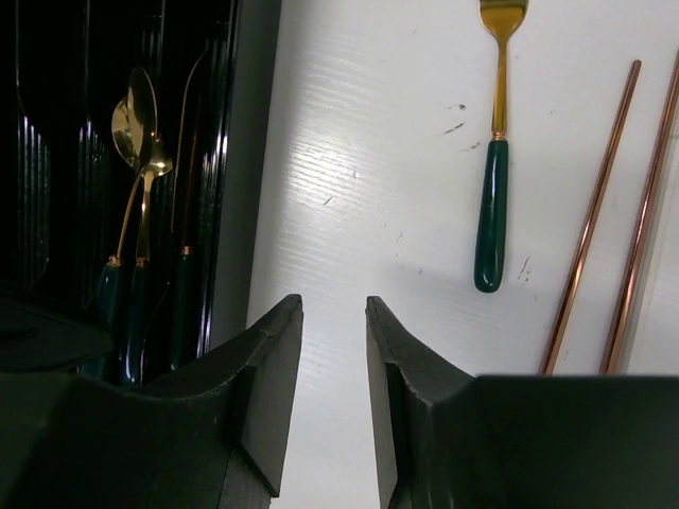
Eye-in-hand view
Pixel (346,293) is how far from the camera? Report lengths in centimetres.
24.8 centimetres

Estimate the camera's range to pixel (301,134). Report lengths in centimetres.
23.9 centimetres

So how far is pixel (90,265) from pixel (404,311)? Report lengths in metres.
0.203 metres

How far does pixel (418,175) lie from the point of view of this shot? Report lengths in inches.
9.1 inches

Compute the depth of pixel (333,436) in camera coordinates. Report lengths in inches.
10.4 inches

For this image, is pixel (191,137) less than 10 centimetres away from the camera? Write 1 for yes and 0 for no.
0

